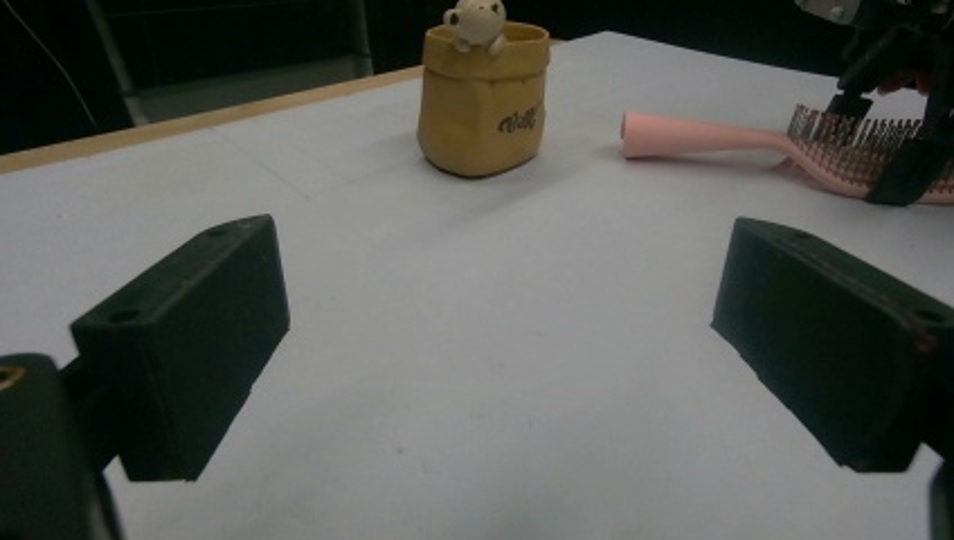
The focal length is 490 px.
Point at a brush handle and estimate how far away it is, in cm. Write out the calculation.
Location: (658, 136)
Opposite edges: (622, 135), (784, 135)
Size in pixels = 784 - 622 = 162 px
Physical size ≈ 10.5 cm
Distance from the camera = focal length * physical size / size in pixels = 490 * 10.5 / 162 = 31.8 cm
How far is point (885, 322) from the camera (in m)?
0.062
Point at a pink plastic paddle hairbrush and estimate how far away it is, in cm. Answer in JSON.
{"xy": [840, 147], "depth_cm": 30.2}
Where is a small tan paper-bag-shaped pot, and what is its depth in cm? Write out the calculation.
Location: (482, 93)
Opposite edges: (478, 177), (486, 51)
Size in pixels = sqrt((486 - 478)^2 + (177 - 51)^2) = 126 px
Physical size ≈ 7.1 cm
Distance from the camera = focal length * physical size / size in pixels = 490 * 7.1 / 126 = 27.6 cm
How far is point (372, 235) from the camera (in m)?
0.250
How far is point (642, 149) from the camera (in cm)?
32.2
